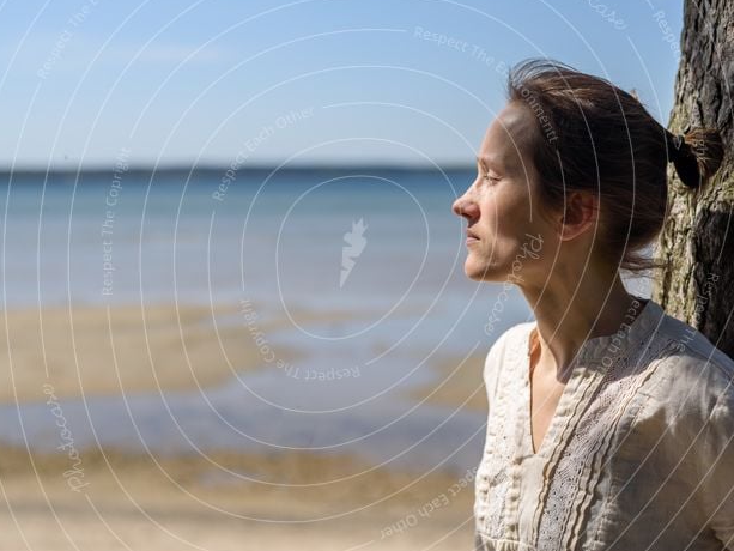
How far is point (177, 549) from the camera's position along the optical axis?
2984 millimetres

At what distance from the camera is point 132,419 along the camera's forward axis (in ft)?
13.4

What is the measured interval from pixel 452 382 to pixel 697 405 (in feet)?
11.1

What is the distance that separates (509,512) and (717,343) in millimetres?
543

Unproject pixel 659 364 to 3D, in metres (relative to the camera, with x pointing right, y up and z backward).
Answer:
(0.37, -0.11, -1.30)

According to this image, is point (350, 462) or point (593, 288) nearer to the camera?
point (593, 288)

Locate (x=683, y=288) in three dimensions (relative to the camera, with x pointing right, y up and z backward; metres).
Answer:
(0.55, -0.02, -1.76)

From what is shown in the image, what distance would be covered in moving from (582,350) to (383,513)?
1874 mm

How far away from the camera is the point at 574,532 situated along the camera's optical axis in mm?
1323

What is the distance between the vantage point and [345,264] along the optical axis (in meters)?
7.22

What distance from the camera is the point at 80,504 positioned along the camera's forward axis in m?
3.29

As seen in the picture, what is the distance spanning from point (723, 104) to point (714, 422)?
653 millimetres

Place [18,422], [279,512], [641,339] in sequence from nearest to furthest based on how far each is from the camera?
1. [641,339]
2. [279,512]
3. [18,422]

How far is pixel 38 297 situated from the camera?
6480mm

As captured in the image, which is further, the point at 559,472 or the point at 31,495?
the point at 31,495

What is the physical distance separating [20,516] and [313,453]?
1211mm

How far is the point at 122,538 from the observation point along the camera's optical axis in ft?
10.3

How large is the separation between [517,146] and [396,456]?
90.0 inches

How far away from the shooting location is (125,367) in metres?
5.38

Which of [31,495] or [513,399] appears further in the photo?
[31,495]

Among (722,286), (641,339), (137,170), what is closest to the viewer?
(641,339)

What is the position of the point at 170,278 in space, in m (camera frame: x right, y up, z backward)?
(-1.44, -0.02, -7.45)

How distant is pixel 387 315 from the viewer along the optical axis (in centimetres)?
572
